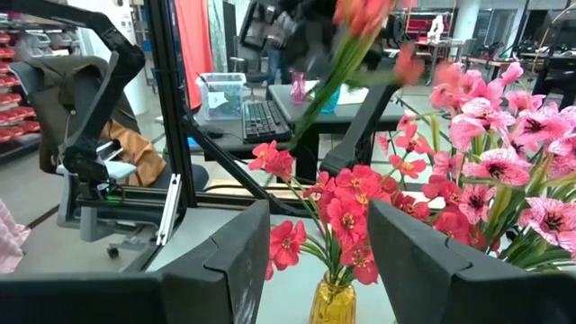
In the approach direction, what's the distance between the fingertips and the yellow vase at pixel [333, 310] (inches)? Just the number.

7.6

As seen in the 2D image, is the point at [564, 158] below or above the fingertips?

above

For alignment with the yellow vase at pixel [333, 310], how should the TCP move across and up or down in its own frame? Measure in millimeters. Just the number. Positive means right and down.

(44, 260)

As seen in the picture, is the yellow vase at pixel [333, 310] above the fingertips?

no

